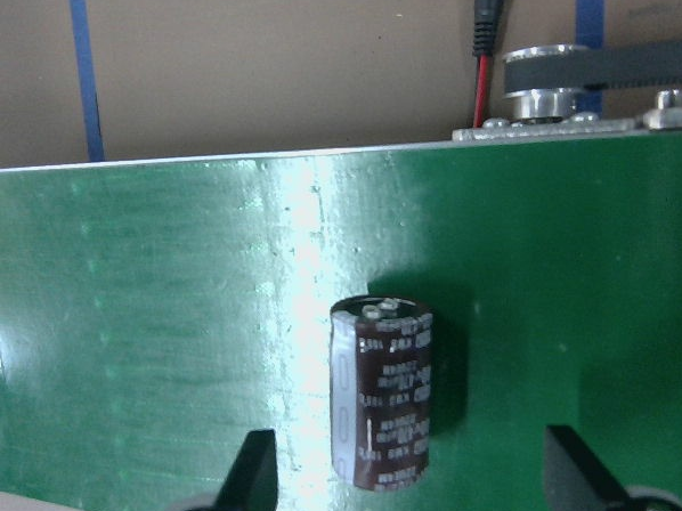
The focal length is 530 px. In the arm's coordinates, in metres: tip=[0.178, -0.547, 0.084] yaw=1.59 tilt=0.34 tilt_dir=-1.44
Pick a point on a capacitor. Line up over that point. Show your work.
Capacitor: at (381, 334)
Spot straight below the gripper: (407, 447)
Gap right in the image ≈ -0.003 m
Gap up in the image ≈ 0.038 m
Image right, in the arm's axes = (cos(yaw), sin(yaw)) = (cos(1.59), sin(1.59)) = (-0.019, 1.000)
Image up, in the arm's axes = (-sin(yaw), cos(yaw)) = (-1.000, -0.019)
Move = gap right × image right + gap up × image up = -0.003 × (-0.019, 1.000) + 0.038 × (-1.000, -0.019) = (-0.038, -0.004) m
New position = tip + move = (0.178, -0.547) + (-0.038, -0.004) = (0.140, -0.551) m
Distance to move = √((-0.038)² + (-0.004)²) = 0.038 m
Lined up before the move (within 0.02 m)? 0.038 ≥ 0.02, so no
